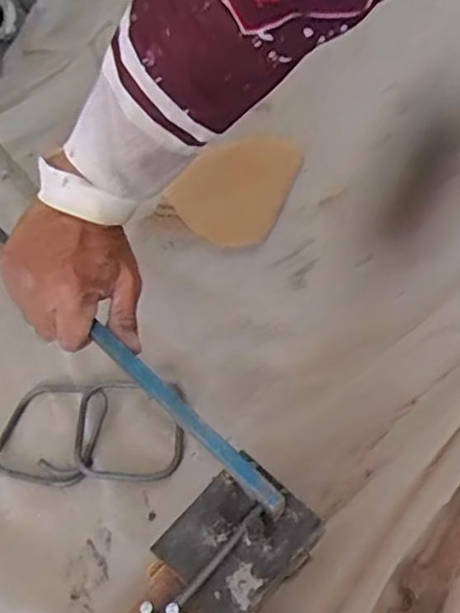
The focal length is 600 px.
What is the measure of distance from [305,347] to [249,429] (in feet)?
0.338

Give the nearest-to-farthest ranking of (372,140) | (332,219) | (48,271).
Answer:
(48,271) < (332,219) < (372,140)

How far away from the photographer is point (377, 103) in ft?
2.566

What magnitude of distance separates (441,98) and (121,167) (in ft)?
1.678

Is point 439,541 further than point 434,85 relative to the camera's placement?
No

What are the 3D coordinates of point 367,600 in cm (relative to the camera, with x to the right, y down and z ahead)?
(10.7, 22.8, 42.8)

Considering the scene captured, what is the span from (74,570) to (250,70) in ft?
1.325

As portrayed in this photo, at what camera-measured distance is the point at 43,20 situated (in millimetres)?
936

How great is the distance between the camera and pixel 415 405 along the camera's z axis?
53.6 centimetres

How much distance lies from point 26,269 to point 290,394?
256mm

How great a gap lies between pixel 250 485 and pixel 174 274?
0.331m

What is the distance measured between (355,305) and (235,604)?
0.338 metres

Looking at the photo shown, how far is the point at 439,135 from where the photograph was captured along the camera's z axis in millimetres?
747

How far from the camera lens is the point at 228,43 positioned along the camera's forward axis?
0.379 m

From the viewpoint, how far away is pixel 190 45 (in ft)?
1.251

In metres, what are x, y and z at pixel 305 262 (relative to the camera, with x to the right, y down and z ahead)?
(0.084, -0.044, 0.661)

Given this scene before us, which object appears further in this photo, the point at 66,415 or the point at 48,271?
the point at 66,415

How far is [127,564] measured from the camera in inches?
18.89

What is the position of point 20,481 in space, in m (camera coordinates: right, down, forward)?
(-0.189, 0.162, 0.544)

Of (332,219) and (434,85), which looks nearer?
(332,219)

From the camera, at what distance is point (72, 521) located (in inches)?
20.27

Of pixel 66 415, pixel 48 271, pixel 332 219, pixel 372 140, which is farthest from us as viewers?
pixel 372 140

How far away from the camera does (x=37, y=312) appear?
442 mm
